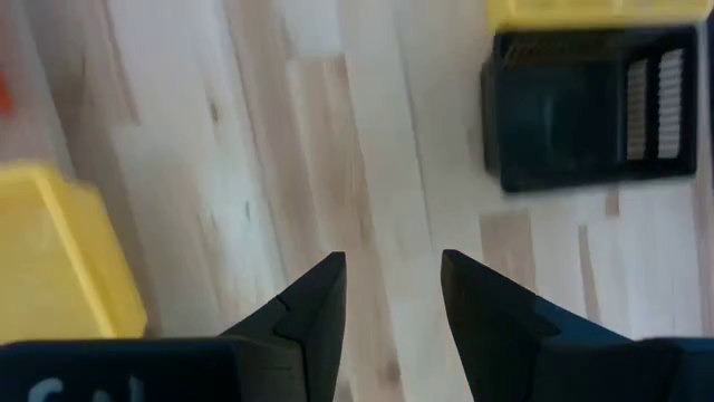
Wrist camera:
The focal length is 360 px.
**Question:** Lateral offset, tool tip to the black basket at pixel (588,91)? In cm, please.
**Answer:** 18.2 cm right.

**Question:** What 3D move, in the hand's own frame, puts the fingertips on the yellow basket at pixel (70,299)? In cm, please.
**Answer:** 18.7 cm left, 7.3 cm down and 8.7 cm forward.

**Question:** I'd like the distance from the camera to the black basket at pixel (588,91). In cm, please.
**Answer:** 30.3 cm.

